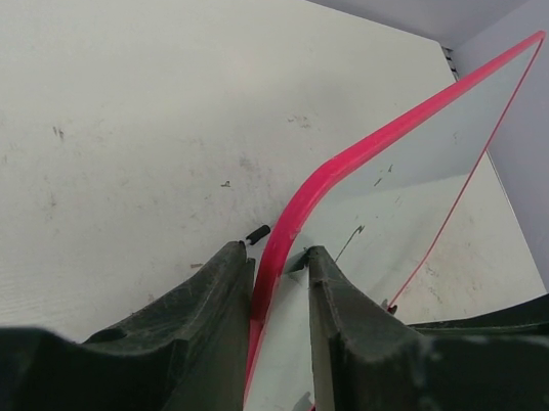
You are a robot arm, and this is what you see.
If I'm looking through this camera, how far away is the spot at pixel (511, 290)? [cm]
roughly 73.1 cm
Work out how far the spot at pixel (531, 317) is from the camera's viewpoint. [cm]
roughly 23.4 cm
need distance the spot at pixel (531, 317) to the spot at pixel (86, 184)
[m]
roughly 0.324 m
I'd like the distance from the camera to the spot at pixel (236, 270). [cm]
roughly 11.5 cm
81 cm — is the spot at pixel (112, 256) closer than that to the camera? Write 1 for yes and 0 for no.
1
